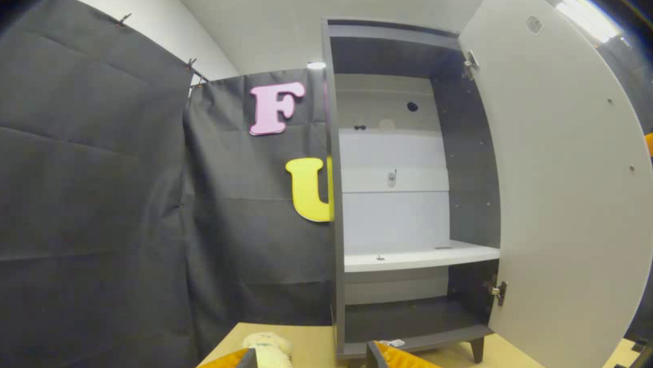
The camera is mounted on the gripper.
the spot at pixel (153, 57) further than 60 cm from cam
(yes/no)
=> Yes.
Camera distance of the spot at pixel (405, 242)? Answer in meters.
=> 0.758 m.
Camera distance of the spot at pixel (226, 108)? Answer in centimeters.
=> 133.4 cm.
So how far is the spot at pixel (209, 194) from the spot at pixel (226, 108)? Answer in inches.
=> 23.1 in.
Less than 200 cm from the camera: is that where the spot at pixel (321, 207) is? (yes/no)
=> Yes.
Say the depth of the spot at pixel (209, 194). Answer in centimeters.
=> 112.3 cm.
